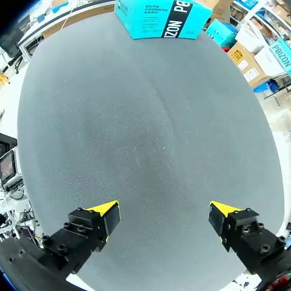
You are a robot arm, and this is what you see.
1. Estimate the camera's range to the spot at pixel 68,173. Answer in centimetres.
19.4
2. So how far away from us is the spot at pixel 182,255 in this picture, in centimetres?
18.1
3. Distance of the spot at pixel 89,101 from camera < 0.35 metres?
yes
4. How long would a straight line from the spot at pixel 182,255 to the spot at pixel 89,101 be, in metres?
0.363
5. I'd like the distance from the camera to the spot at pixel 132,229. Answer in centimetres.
18.7
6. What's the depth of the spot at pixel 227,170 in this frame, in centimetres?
22.5
